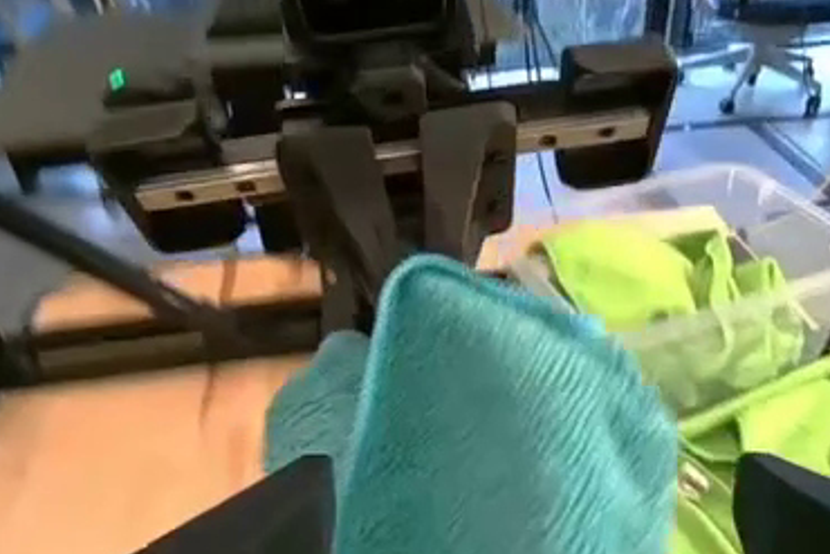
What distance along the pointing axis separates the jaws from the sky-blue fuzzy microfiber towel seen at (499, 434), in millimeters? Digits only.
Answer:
51
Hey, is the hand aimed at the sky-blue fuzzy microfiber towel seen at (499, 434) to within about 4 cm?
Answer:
Yes
